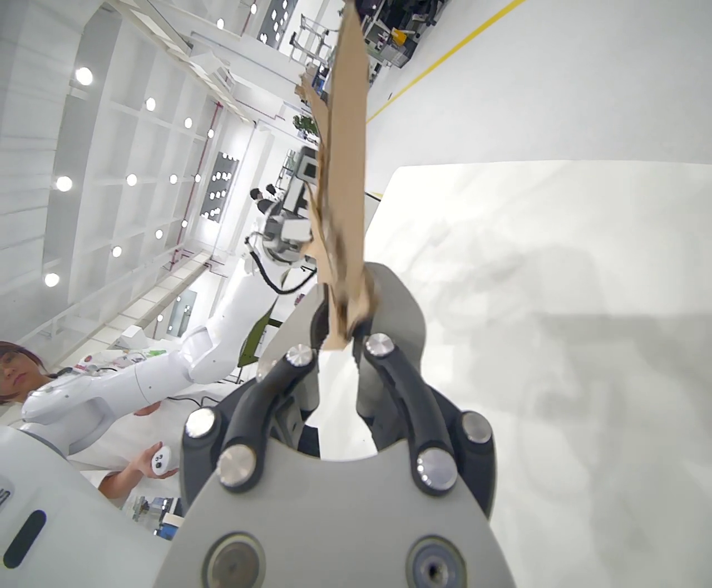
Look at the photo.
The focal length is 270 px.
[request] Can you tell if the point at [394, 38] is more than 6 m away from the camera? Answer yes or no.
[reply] no
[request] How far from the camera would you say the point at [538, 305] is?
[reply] About 0.22 m.
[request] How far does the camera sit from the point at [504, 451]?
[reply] Somewhere near 0.20 m.
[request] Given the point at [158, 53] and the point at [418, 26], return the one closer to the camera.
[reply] That would be the point at [418, 26].
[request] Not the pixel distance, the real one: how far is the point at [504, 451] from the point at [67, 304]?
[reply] It's about 6.75 m.
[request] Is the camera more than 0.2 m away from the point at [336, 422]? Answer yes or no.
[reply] yes
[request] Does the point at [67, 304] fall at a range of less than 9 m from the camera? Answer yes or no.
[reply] yes
